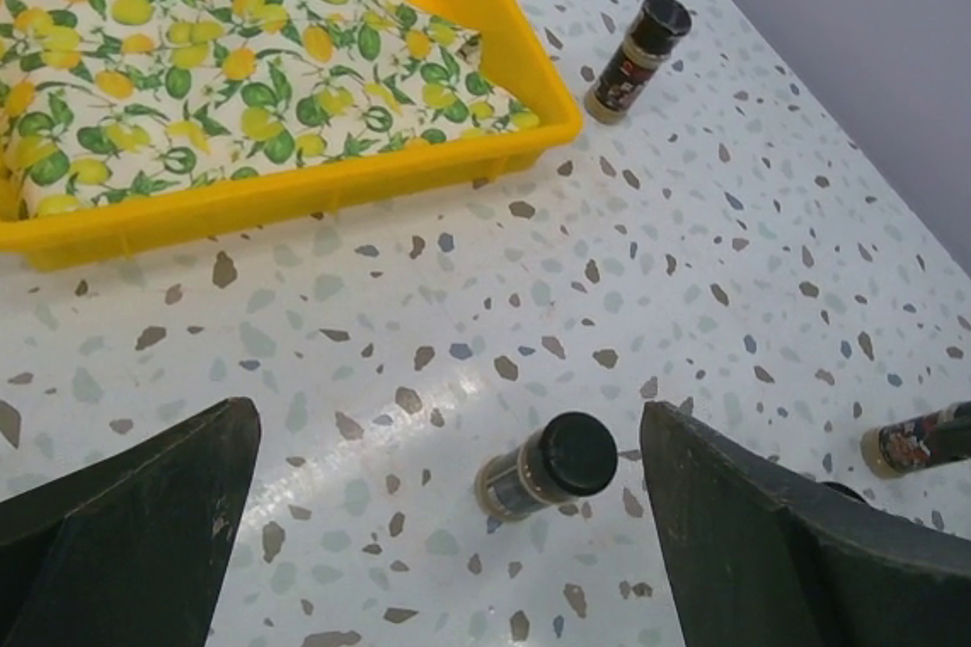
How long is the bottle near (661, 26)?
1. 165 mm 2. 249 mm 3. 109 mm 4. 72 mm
3.
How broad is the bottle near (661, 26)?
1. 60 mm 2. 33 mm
2.
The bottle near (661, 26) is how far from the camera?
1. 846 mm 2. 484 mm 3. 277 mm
2.
